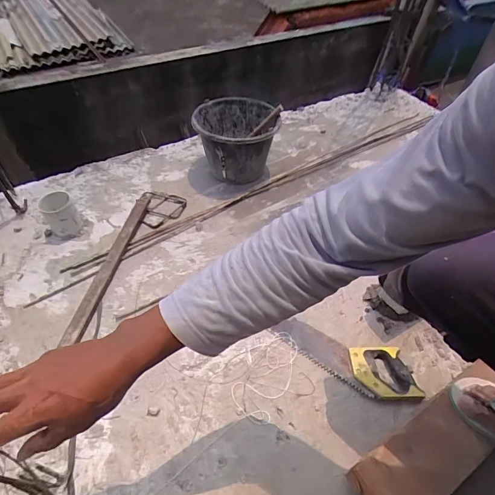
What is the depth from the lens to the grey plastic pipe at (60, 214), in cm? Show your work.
Opposite edges: (51, 192), (74, 237)
Actual span across the line of sight ≈ 14.6 cm
Span in pixels = √((74 − 51)² + (237 − 192)²) = 51 px
Focal length ≈ 350 px
Depth = focal length × actual span / span in pixels = 350 × 14.6 / 51 = 100.2 cm
